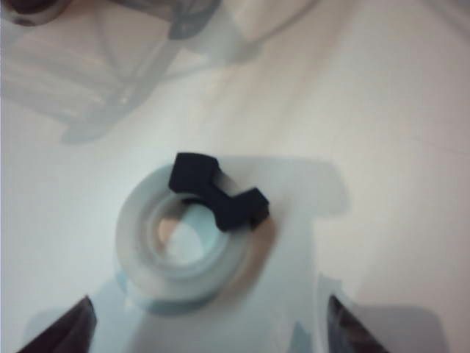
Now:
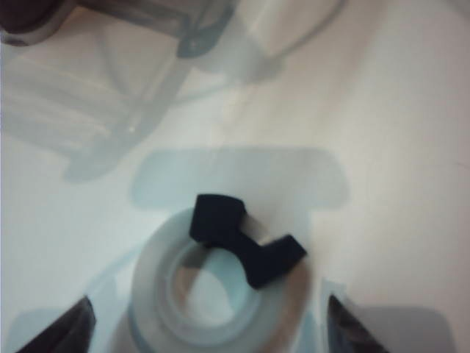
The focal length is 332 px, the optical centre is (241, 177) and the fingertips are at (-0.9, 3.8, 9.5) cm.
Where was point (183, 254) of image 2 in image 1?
[164, 206]
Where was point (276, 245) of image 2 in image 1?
[243, 196]
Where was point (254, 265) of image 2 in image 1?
[223, 211]
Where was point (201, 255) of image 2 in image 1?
[180, 209]
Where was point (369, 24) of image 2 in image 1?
[342, 17]
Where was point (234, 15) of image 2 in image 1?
[221, 3]
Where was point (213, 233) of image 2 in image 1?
[189, 185]
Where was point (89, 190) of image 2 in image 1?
[83, 152]
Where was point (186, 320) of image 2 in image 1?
[163, 260]
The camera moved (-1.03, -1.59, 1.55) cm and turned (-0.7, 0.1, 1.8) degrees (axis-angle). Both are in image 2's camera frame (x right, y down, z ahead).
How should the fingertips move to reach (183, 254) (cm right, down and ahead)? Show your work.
Match in image 1: (164, 206)
Lens distortion: small
Corrected for the turn = (164, 206) rotated by (0.7, -0.1, -1.8) degrees = (164, 204)
Parallax in y = 204 - 254 = -50 px
Pixels from centre = 204 - 177 = 27 px
Depth = (focal length * move down - pixels from centre * move ahead) / parallax = (332 * (-1.59) - 27 * 1.55) / (-50) = (-527.88 - 41.85) / (-50) = -569.73 / (-50) = 11.4 cm
Right of the camera = (x - centre x) * depth / focal length = (183 - 241) * 11.4 / 332 = -2.0 cm
Down from the camera = (y - centre y) * depth / focal length = (254 - 177) * 11.4 / 332 = 2.6 cm
Offset = (right, down, depth) - fingertips = (-2.0, 2.6, 11.4) - (-0.9, 3.8, 9.5) = (-1.1, -1.2, 1.9) cm
If I closed now, would that point be between the fingertips? no
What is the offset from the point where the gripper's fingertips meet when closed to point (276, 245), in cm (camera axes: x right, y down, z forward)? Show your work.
Match in image 1: (243, 196)
Lens distortion: small
Corrected for the turn = (243, 196) rotated by (0.7, -0.1, -1.8) degrees = (243, 192)
Parallax in y = 192 - 245 = -53 px
Pixels from centre = 192 - 177 = 15 px
Depth = (focal length * move down - pixels from centre * move ahead) / parallax = (332 * (-1.59) - 15 * 1.55) / (-53) = (-527.88 - 23.25) / (-53) = -551.13 / (-53) = 10.4 cm
Right of the camera = (x - centre x) * depth / focal length = (276 - 241) * 10.4 / 332 = 1.1 cm
Down from the camera = (y - centre y) * depth / focal length = (245 - 177) * 10.4 / 332 = 2.1 cm
Offset = (right, down, depth) - fingertips = (1.1, 2.1, 10.4) - (-0.9, 3.8, 9.5) = (2.0, -1.7, 0.9) cm
If I closed now, would that point be between the fingertips? no
